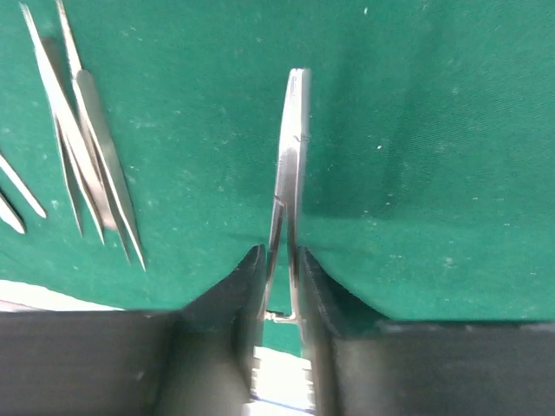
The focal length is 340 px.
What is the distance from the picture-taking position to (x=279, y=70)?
0.415 ft

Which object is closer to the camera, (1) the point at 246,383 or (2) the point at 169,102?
(1) the point at 246,383

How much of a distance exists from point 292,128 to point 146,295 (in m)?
0.197

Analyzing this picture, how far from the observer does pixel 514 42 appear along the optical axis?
0.103 meters

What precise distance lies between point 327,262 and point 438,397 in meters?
0.159

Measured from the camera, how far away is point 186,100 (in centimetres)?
14.6

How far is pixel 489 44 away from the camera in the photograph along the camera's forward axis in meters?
0.105

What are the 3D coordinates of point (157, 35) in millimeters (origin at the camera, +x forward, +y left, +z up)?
(132, 50, 69)

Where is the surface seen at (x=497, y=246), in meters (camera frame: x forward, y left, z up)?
(0.154, -0.097, -0.015)

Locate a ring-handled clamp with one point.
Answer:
[295,146]

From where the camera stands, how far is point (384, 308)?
0.667 feet

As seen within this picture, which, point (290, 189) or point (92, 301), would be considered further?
point (92, 301)

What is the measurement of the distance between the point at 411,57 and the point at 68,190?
0.669 ft

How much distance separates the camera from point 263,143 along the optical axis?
14.8cm

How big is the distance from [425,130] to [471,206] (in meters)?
0.042

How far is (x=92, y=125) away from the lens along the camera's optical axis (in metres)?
0.168

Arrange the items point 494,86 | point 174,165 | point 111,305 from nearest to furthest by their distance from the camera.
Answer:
point 494,86
point 174,165
point 111,305

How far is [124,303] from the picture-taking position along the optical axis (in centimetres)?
28.3
